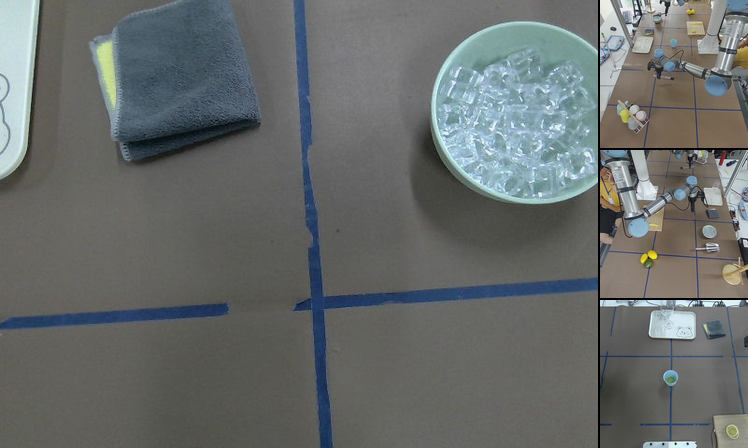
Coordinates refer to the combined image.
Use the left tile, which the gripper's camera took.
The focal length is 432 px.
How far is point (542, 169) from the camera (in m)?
0.319
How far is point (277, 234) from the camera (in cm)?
35.7
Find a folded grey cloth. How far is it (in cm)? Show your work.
Position in the image: (179, 80)
Endpoints: (104, 96), (245, 56)
Span in pixels = sqrt((245 - 104)**2 + (96 - 56)**2) = 147 px
Physical span ~ 12.7 cm
Distance from the camera = focal length * physical span / span in pixels = 432 * 12.7 / 147 = 37.3 cm
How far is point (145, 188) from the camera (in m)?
0.369
